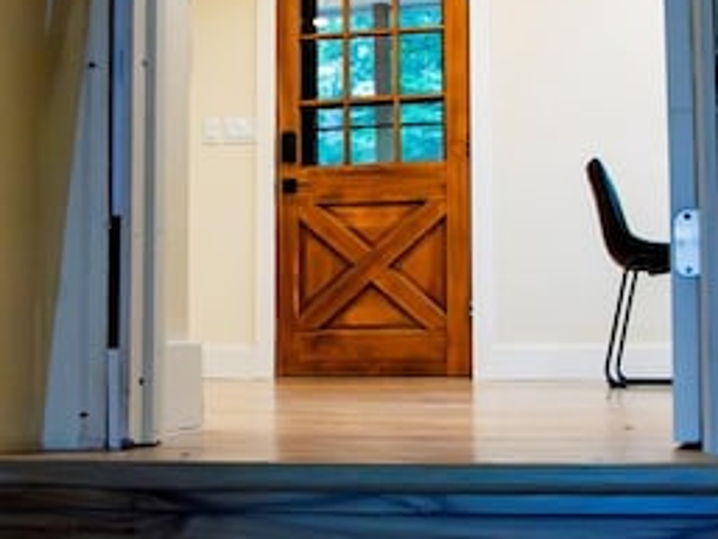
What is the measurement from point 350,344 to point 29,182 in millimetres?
4239

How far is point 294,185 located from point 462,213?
847 mm

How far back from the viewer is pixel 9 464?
145cm

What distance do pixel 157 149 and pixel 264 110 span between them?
4249 millimetres

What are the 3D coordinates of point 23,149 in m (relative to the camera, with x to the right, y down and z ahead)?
(-0.49, -0.18, 1.68)

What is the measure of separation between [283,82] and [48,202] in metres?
4.36

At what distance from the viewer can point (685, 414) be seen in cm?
161

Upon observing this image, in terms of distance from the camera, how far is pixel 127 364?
1.72 m

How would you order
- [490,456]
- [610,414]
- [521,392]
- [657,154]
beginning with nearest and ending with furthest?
[490,456], [610,414], [521,392], [657,154]

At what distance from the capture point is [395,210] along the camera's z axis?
19.3ft

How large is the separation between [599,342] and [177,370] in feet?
12.8

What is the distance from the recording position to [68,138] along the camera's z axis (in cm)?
172

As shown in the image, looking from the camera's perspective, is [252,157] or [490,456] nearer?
[490,456]

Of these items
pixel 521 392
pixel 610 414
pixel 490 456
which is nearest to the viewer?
pixel 490 456

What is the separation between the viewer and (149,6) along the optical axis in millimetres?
1771

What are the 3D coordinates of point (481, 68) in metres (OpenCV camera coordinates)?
(0.59, -0.98, 5.78)

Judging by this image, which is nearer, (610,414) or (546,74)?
(610,414)

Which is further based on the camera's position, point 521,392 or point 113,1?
point 521,392

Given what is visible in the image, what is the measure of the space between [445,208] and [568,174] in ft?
1.96

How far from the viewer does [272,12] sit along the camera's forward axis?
5.98 metres

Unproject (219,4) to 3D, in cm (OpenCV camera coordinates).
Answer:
(-73, -138, 605)

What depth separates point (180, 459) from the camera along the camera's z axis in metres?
1.45

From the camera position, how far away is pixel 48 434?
5.57ft
